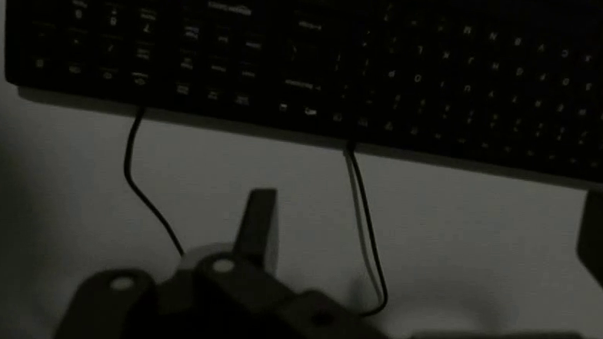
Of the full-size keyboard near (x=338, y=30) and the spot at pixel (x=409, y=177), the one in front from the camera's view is the full-size keyboard near (x=338, y=30).
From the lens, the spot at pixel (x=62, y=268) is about 17.1 inches away.
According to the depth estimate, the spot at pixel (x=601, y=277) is 5.8 inches from the camera.
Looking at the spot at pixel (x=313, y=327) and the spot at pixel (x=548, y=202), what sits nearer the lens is the spot at pixel (x=313, y=327).
